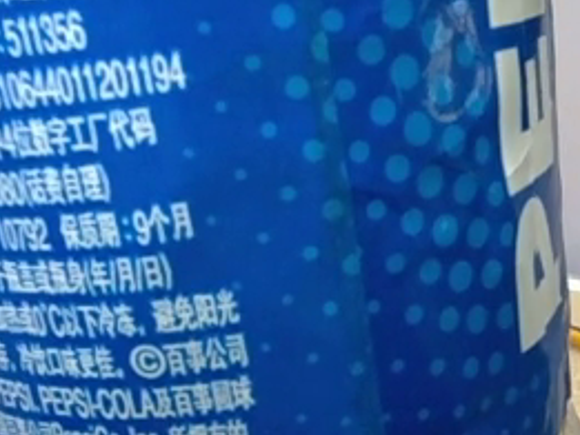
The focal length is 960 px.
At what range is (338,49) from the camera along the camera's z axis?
0.220ft

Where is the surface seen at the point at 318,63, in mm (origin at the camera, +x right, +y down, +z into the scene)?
(2, -10, 67)

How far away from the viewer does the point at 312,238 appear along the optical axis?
69 millimetres

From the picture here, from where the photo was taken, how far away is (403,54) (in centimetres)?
6.9

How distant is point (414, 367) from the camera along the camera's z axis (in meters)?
0.073

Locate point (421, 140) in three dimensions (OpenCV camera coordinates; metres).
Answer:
(0.010, -0.006, 0.070)

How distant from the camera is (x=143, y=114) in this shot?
0.067m

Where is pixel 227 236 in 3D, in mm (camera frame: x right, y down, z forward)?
(-4, 1, 68)

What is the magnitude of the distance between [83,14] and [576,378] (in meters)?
0.648

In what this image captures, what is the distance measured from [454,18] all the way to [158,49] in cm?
2.1

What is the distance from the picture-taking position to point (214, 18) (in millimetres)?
65

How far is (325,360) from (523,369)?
1.9 cm

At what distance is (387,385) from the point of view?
7.3 cm

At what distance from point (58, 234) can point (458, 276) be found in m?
0.030

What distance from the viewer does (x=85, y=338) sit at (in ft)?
0.238

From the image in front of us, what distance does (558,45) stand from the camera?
2.276ft
